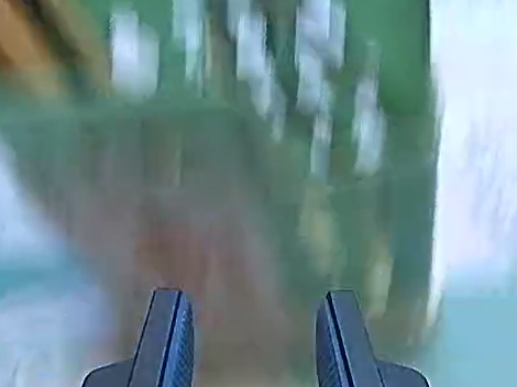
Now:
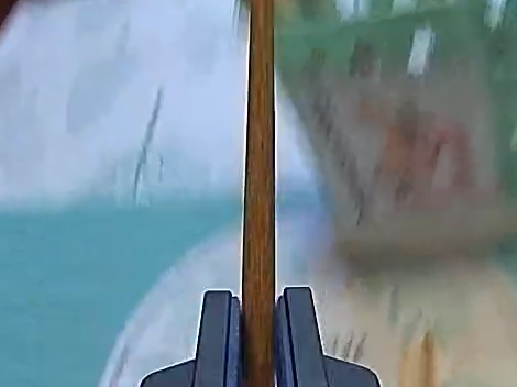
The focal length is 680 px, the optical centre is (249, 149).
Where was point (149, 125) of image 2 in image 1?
out of view
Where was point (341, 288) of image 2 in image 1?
hidden
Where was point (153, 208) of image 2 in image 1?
out of view
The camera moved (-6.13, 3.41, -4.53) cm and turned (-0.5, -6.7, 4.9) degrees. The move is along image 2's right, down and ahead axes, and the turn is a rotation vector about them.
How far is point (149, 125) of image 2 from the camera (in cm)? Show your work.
Same point in image 1: out of view, so can't triangulate
Depth by eye ~ 45.9 cm
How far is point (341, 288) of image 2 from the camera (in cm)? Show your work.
Same point in image 1: hidden, so can't triangulate
Depth by eye ~ 32.8 cm
